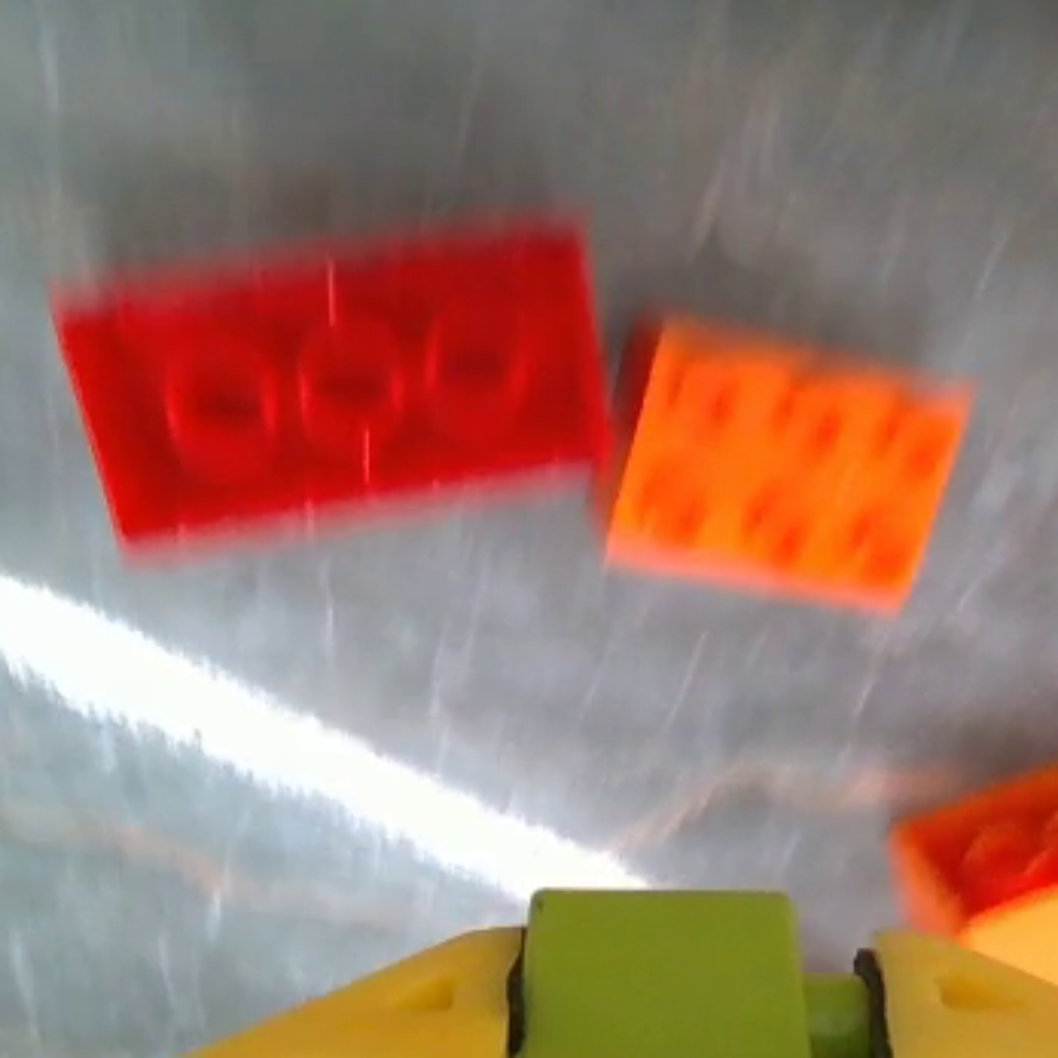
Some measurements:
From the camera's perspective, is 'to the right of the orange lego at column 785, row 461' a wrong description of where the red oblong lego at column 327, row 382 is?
yes
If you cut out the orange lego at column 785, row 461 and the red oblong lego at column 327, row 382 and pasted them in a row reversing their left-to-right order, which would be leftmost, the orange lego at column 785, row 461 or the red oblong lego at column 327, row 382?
the orange lego
